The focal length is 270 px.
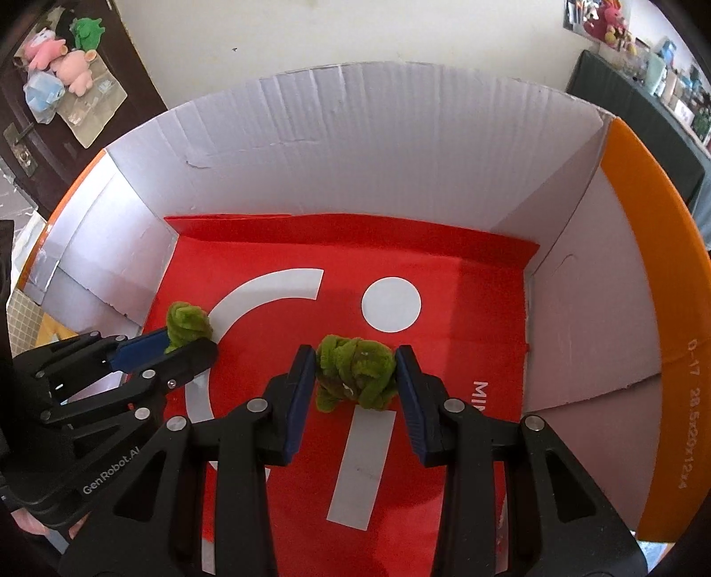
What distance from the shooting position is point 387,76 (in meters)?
0.08

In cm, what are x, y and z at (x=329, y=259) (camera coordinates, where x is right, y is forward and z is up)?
(-1.5, 17.0, 1.5)

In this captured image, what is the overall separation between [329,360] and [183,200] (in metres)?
0.16

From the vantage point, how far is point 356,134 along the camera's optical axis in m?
0.11

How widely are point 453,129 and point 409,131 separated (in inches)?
0.71

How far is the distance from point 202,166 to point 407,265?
0.14 metres

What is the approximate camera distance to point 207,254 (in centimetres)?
19.0

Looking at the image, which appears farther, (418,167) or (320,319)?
(320,319)

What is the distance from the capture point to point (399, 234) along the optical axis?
0.505 ft

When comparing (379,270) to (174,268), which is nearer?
(379,270)

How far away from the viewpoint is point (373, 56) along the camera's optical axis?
2.395 feet

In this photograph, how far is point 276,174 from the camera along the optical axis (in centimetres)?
13.7

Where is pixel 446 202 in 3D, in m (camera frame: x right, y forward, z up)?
(0.045, 0.125, 0.040)

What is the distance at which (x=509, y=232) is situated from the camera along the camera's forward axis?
0.13 meters

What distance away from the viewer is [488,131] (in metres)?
0.09

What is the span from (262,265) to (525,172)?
0.529 feet

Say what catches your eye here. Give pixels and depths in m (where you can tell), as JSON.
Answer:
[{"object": "dark door", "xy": [70, 164]}, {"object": "red floor", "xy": [276, 249], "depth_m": 0.180}]
